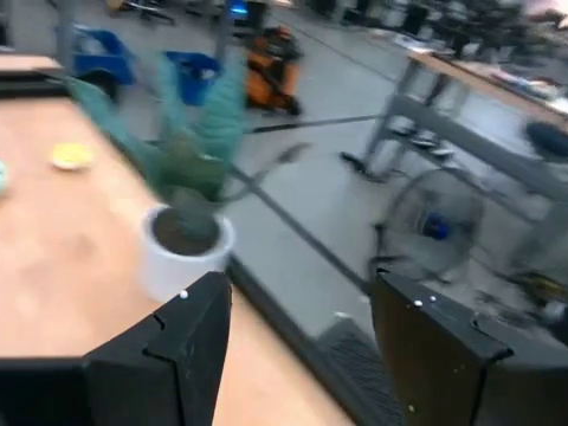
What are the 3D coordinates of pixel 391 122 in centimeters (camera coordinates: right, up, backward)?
(72.4, 61.6, -266.6)

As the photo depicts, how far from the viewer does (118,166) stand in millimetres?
568

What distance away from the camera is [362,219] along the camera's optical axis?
222.9 centimetres

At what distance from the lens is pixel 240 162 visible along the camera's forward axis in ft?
7.650

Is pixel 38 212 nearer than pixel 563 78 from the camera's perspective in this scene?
Yes

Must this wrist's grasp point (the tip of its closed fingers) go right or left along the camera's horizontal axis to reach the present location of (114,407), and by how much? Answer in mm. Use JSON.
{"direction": "left", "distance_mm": 23}

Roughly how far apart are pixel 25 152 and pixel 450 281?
1954 mm

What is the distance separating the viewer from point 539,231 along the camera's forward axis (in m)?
2.324

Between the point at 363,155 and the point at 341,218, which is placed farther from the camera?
the point at 363,155

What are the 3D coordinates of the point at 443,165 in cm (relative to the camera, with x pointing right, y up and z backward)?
(99.4, 30.1, -246.9)

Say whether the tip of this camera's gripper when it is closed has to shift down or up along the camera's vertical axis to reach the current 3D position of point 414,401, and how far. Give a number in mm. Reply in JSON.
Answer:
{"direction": "down", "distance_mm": 20}

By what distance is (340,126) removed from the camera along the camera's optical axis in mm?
3264

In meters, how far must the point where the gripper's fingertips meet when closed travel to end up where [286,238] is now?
1.785

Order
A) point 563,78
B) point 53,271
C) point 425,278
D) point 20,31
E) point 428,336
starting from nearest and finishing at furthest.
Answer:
point 428,336 → point 53,271 → point 425,278 → point 563,78 → point 20,31

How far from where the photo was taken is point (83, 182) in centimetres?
51.6

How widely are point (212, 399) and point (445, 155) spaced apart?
8.998 feet

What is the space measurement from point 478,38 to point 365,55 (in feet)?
10.335

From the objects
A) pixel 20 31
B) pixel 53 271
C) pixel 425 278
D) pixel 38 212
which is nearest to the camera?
pixel 53 271

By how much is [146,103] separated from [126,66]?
1.330 feet

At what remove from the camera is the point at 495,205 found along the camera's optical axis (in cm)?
270.5

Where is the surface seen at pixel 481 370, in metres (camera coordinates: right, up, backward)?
(0.031, -0.025, -0.062)

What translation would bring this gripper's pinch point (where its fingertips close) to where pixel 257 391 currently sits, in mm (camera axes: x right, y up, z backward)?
(-31, -148, -250)

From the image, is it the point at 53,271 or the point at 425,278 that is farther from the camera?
the point at 425,278

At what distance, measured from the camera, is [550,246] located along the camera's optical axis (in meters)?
2.340

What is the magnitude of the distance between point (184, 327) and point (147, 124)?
240.4 cm

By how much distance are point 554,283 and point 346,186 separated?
1.259 meters

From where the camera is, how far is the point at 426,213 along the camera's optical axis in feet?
5.658
